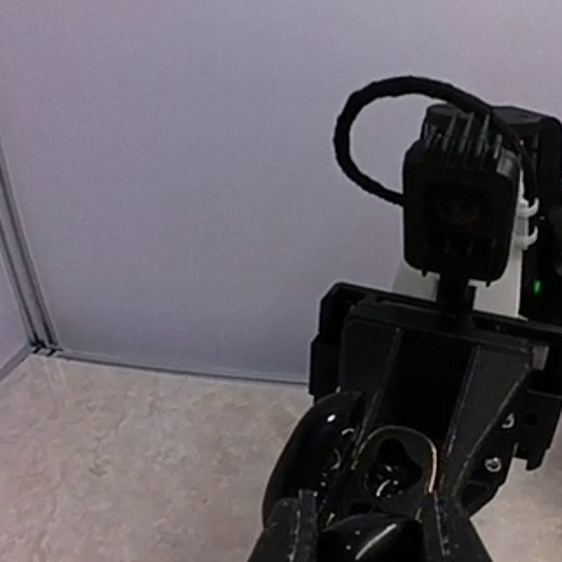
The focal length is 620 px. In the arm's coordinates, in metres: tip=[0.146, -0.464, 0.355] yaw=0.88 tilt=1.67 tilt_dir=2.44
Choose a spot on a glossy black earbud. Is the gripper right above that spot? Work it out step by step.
Glossy black earbud: at (374, 559)
Where the gripper would land: (365, 522)
Error right in the image ≈ 0.002 m
Error up in the image ≈ -0.010 m
Image right, in the arm's axes = (cos(yaw), sin(yaw)) = (cos(0.88), sin(0.88)) = (0.637, 0.771)
Image up, in the arm's axes = (-sin(yaw), cos(yaw)) = (-0.771, 0.637)
Move = error right × image right + error up × image up = 0.002 × (0.637, 0.771) + (-0.010) × (-0.771, 0.637) = (0.009, -0.005) m
New position = tip + move = (0.146, -0.464) + (0.009, -0.005) = (0.155, -0.469) m
Distance to move = √(0.009² + (-0.005)²) = 0.010 m
Lined up (within 0.02 m)? 0.010 < 0.02, so yes
